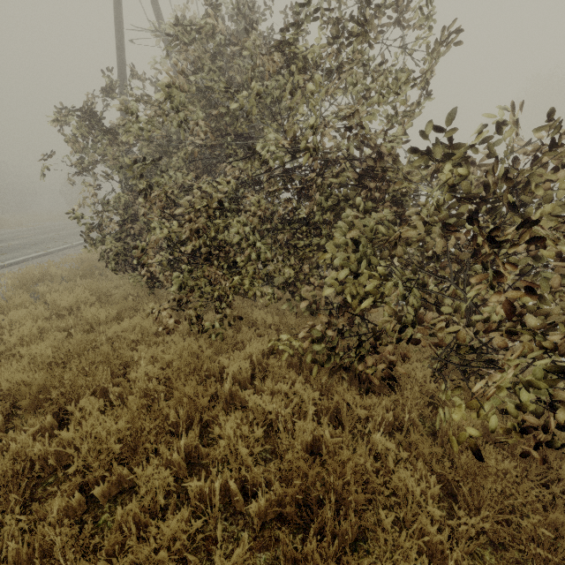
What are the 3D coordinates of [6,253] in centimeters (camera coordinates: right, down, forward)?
(-1133, -118, 1160)

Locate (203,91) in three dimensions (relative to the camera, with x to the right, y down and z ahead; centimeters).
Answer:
(-141, -341, 505)

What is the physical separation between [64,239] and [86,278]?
974cm

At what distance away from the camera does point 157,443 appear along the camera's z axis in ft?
9.89

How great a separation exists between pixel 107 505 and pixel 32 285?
7496mm

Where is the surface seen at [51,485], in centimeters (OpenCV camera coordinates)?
(-230, 203, 282)

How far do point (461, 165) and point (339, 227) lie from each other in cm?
137

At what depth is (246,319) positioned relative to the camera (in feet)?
18.9

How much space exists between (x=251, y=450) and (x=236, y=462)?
1.37 ft

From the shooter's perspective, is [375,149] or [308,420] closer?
[308,420]

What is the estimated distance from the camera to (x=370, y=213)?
3701mm

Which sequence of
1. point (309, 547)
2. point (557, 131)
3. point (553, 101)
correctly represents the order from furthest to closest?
point (553, 101) → point (557, 131) → point (309, 547)

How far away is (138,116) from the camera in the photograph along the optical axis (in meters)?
3.89

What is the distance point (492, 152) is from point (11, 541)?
5321 mm

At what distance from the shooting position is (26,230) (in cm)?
1889

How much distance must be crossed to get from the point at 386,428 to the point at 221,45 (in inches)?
268

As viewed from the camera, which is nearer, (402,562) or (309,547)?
(402,562)

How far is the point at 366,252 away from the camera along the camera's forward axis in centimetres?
319

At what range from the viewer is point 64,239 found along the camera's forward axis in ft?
51.3

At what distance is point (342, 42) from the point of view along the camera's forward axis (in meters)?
3.60

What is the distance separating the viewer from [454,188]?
3.02 metres

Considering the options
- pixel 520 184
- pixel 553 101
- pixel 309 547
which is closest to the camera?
pixel 309 547

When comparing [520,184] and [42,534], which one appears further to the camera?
[520,184]
